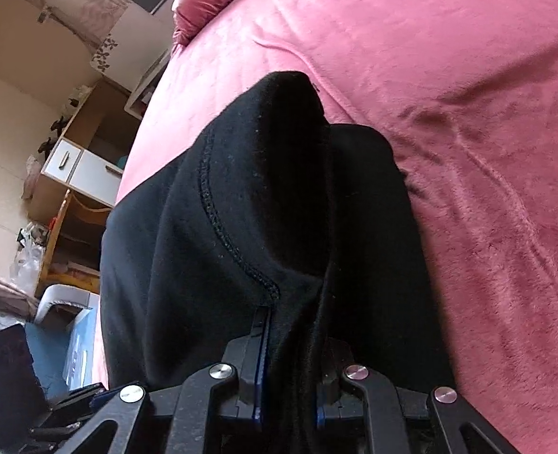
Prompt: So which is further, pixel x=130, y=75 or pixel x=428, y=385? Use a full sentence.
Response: Of pixel x=130, y=75 and pixel x=428, y=385, the more distant from the viewpoint is pixel x=130, y=75.

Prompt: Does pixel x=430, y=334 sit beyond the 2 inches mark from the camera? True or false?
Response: True.

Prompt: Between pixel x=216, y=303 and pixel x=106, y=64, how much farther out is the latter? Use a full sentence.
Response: The depth gap between pixel x=216, y=303 and the farther pixel x=106, y=64 is 53.0 inches.

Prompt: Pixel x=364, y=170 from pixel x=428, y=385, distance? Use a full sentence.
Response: The real-world distance between pixel x=364, y=170 and pixel x=428, y=385 is approximately 4.0 inches.

